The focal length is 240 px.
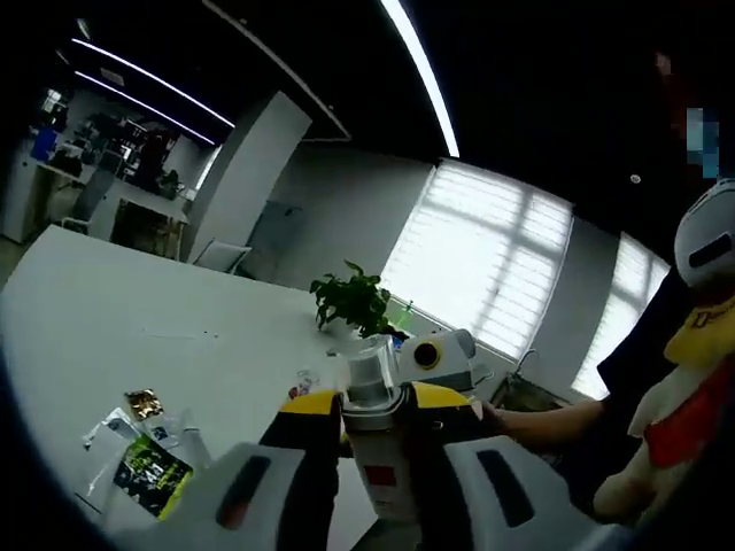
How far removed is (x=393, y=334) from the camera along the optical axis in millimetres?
1440

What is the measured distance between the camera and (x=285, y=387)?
1.776ft

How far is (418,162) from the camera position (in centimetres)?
283.6

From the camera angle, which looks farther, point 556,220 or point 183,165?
point 183,165

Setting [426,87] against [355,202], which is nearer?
[426,87]

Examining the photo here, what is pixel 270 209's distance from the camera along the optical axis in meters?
3.703

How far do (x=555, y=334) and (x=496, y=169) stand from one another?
193.1 centimetres

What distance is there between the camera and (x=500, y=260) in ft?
7.466

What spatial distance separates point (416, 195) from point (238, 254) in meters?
2.135

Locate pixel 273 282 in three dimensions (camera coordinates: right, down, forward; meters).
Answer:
(-1.464, 0.124, 3.378)

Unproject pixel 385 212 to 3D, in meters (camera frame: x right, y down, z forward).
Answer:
(0.150, -0.749, 2.883)

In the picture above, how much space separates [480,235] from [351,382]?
263.0 cm

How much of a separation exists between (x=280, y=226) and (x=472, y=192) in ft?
9.066

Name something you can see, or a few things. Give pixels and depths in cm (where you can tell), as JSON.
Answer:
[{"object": "potted plant", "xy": [350, 301], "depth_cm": 103.3}, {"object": "gold packet", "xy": [142, 402]}, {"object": "white bottle", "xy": [383, 465], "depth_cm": 8.9}, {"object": "white table", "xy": [126, 333]}]

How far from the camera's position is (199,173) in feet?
15.218

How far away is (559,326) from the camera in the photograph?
1836mm

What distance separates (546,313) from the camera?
1.926 m

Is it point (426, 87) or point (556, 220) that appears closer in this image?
point (426, 87)
